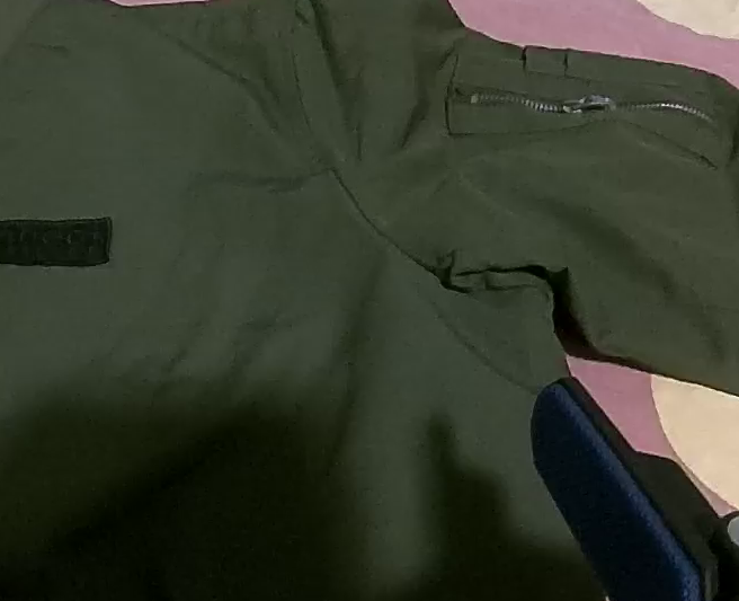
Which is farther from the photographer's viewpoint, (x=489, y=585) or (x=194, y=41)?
(x=194, y=41)

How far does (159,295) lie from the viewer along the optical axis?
0.207 metres

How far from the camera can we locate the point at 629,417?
19.3 cm

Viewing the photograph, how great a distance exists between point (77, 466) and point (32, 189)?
0.120 m

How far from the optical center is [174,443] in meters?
0.174

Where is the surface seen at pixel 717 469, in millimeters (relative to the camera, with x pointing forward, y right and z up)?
(182, 104, -52)

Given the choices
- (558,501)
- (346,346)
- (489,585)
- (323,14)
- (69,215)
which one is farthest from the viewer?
(323,14)

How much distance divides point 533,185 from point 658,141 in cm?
6.7

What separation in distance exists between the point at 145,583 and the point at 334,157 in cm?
14.8

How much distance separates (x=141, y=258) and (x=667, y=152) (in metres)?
0.192

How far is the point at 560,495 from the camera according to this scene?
0.109 metres

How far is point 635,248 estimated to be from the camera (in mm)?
202

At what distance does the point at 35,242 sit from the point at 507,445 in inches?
6.65

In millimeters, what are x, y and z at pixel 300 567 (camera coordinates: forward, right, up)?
(150, -14, -62)

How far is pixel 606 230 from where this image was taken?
0.203m

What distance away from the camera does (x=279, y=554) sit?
0.500 ft

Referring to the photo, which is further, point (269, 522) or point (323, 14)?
point (323, 14)

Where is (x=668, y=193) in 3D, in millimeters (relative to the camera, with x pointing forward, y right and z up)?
(225, 106, 33)

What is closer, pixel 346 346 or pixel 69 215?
pixel 346 346

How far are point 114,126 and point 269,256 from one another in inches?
3.87

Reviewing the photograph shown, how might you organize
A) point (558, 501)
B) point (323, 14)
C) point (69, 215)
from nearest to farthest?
point (558, 501) < point (69, 215) < point (323, 14)

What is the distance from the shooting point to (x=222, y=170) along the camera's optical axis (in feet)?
0.783

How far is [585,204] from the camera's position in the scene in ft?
0.683
